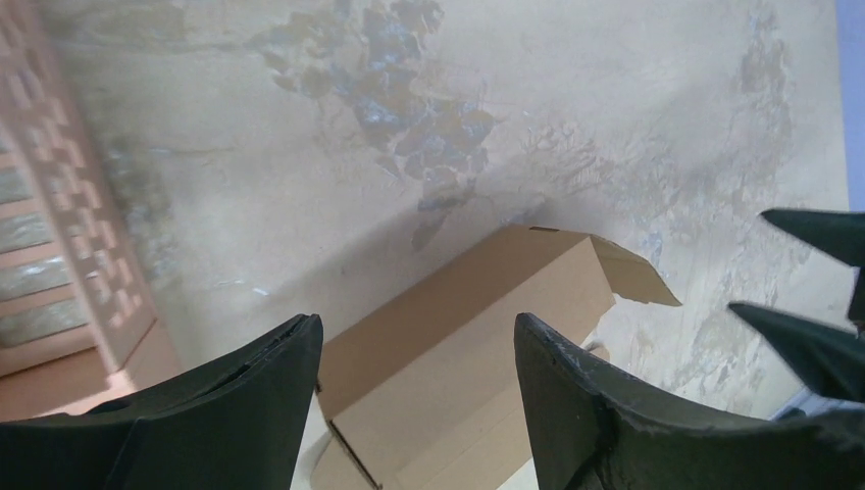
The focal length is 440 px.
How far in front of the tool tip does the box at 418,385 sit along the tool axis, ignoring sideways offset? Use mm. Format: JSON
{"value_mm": 18}
